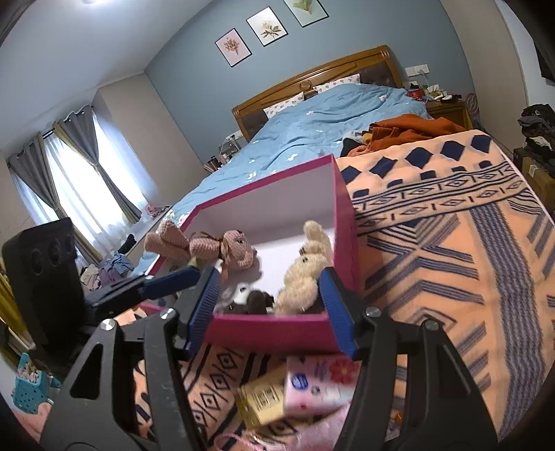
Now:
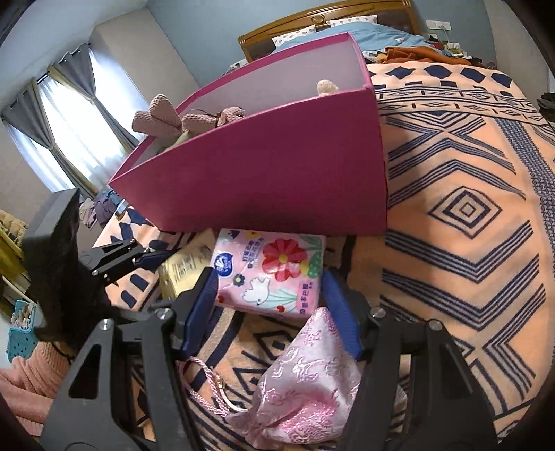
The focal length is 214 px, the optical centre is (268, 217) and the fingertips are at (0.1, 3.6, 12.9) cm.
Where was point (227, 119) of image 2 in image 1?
[229, 246]
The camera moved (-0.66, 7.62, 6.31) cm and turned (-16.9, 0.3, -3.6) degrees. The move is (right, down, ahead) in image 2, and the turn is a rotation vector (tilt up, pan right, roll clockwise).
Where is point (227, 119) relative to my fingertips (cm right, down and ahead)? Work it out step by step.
Same point in image 1: (229, 246)
Lens distortion: too large to triangulate
Depth by eye ≈ 26.2 cm
Right of the camera ≈ -5.6 cm
Down from the camera ≈ -13.2 cm
Offset = (right, down, depth) - fingertips = (-5.6, -13.2, 26.2) - (0.1, 3.6, 12.9) = (-5.7, -16.8, 13.3) cm
If I closed now, would that point be between the fingertips? no
